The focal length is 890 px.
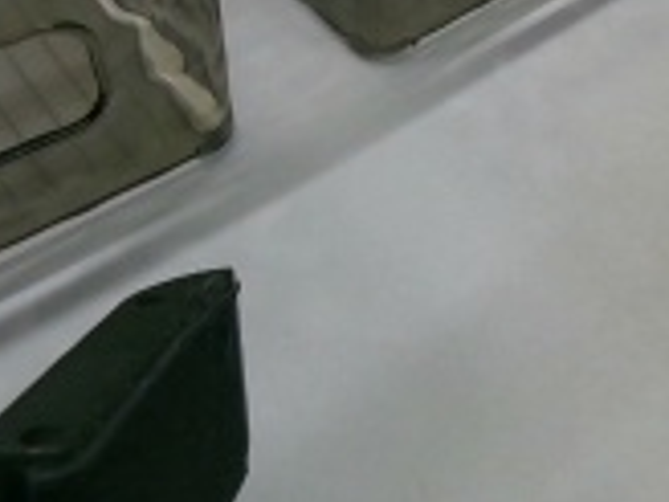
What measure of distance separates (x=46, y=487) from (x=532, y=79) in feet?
0.752

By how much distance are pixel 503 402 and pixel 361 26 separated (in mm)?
119

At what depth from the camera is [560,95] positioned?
0.265 metres

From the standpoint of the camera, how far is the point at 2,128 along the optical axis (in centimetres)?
25.5

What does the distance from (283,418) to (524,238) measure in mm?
80

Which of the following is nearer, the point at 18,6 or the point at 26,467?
the point at 26,467

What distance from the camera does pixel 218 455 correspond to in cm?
9.2

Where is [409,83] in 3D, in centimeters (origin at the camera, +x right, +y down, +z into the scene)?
(2.4, -5.0, 26.8)

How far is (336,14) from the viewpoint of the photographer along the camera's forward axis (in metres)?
0.270

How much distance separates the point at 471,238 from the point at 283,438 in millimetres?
73

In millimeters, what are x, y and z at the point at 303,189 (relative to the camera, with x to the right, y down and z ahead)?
(-7, -17, 247)

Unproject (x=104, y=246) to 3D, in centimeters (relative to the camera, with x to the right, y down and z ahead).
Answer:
(-5.6, -0.1, 23.7)

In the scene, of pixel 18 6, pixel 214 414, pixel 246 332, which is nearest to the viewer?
pixel 214 414

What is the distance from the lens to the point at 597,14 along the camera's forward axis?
0.284 meters

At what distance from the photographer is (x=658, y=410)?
0.210 metres

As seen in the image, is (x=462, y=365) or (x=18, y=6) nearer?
(x=18, y=6)

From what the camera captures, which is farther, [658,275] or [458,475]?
[658,275]

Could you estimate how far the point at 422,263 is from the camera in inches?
9.21

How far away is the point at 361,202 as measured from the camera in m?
0.245

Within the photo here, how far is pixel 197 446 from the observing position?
0.086 m

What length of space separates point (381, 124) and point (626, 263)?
0.266 ft

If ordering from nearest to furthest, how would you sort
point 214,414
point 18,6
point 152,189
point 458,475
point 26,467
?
point 26,467 → point 214,414 → point 18,6 → point 458,475 → point 152,189

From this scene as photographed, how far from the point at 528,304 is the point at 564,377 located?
22 mm
